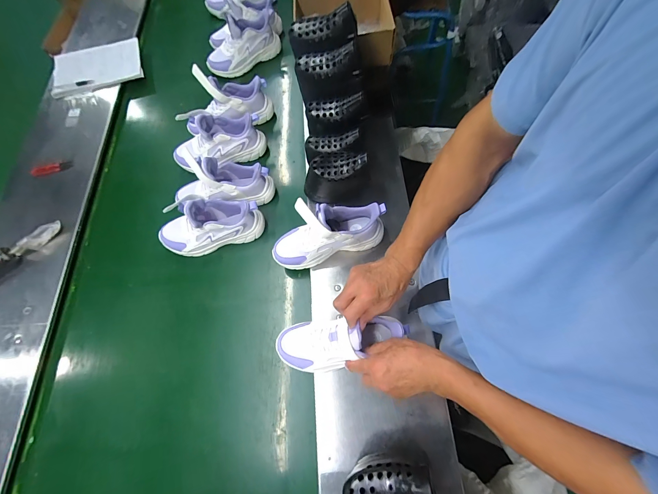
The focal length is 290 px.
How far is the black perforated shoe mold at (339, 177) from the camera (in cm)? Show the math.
Edges: (305, 178), (367, 178)
True size across the view ≈ 13.4 cm
Size in pixels = 367 - 305 = 62 px
Distance from the camera = focal length · true size / size in pixels = 290 · 13.4 / 62 = 62.7 cm
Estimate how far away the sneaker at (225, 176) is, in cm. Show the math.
Edges: (181, 188), (271, 200)
True size across the view ≈ 21.1 cm
Size in pixels = √((271 - 181)² + (200 - 188)²) = 91 px
Distance from the camera = focal length · true size / size in pixels = 290 · 21.1 / 91 = 67.2 cm
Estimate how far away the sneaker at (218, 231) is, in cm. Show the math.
Edges: (158, 231), (264, 230)
True size across the view ≈ 23.9 cm
Size in pixels = √((264 - 158)² + (231 - 230)²) = 106 px
Distance from the camera = focal length · true size / size in pixels = 290 · 23.9 / 106 = 65.4 cm
